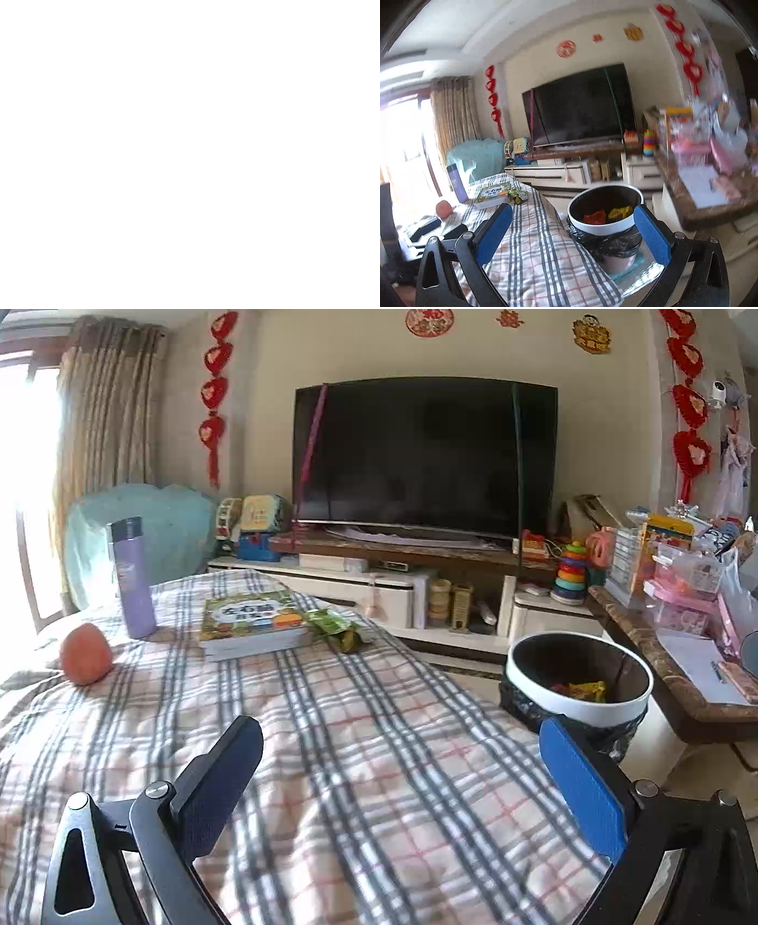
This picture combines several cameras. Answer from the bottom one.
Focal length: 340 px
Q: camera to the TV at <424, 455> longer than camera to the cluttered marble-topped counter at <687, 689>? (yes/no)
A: Yes.
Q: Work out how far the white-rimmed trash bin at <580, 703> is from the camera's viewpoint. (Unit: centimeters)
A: About 30 cm.
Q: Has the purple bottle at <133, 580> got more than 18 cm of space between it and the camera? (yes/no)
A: Yes.
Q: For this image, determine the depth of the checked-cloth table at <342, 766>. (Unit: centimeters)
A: About 27 cm.
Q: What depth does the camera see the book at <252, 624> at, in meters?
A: About 0.48 m.
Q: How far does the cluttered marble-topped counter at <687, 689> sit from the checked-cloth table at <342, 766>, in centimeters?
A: About 57 cm.
